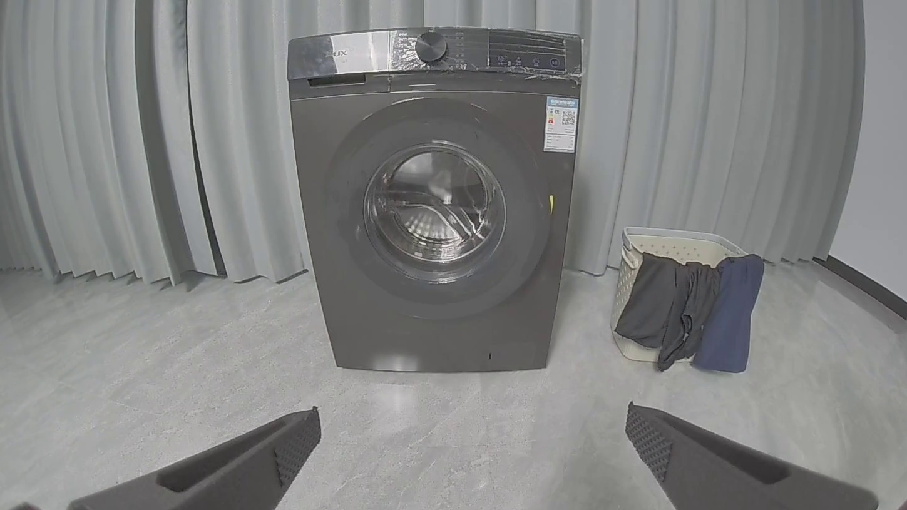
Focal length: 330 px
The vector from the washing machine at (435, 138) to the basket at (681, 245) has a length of 0.872 meters.
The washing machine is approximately 0.580 meters in width.
